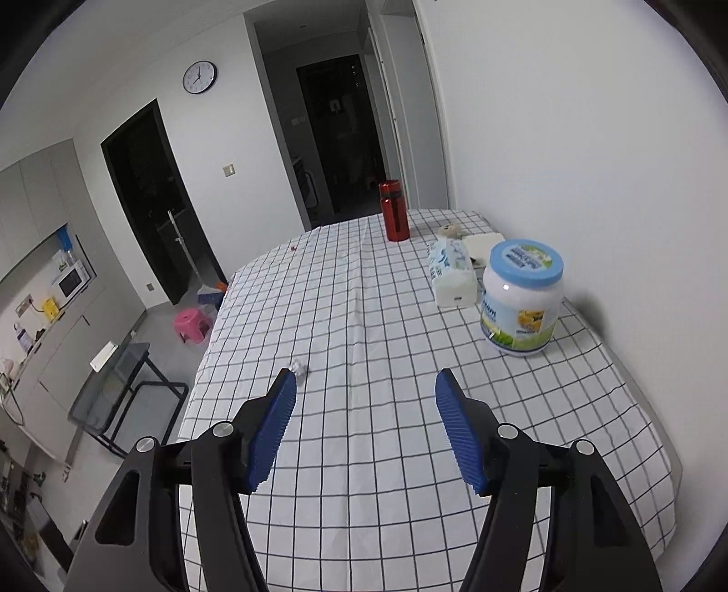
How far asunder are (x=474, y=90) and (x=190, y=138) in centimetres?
213.6

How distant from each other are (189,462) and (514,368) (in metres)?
0.464

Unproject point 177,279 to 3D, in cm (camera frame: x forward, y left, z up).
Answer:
(266.3, 213.8, 36.1)

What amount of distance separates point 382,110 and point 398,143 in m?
0.924

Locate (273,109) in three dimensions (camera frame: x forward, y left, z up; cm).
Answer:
(166.7, 71.1, 154.9)

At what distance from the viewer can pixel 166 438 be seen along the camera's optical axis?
1.253m

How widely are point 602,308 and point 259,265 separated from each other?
100.4 cm

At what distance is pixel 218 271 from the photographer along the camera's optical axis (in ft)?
7.960

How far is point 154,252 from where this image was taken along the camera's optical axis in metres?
2.299

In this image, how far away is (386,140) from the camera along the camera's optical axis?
2816 millimetres

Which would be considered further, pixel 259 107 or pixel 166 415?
pixel 259 107

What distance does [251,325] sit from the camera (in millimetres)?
660

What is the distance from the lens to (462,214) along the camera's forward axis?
0.920 m

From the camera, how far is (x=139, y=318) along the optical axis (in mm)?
2445

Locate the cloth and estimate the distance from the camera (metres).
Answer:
[364,456], 0.358 metres

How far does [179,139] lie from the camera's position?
1.595 metres

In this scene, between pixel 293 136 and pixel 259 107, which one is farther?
pixel 293 136

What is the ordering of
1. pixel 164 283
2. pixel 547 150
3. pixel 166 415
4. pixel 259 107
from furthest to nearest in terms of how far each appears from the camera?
pixel 164 283 > pixel 259 107 > pixel 166 415 > pixel 547 150
